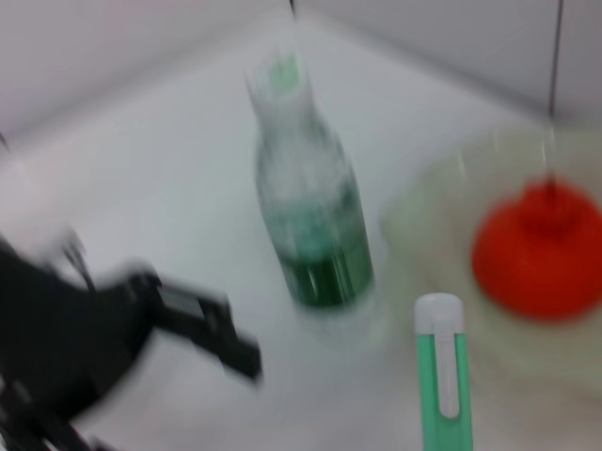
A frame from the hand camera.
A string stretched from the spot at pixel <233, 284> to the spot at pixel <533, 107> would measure 32 cm.
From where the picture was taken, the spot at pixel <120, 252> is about 53 cm away.
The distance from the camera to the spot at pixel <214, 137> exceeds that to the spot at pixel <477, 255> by 26 cm.
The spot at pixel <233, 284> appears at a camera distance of 47 cm.
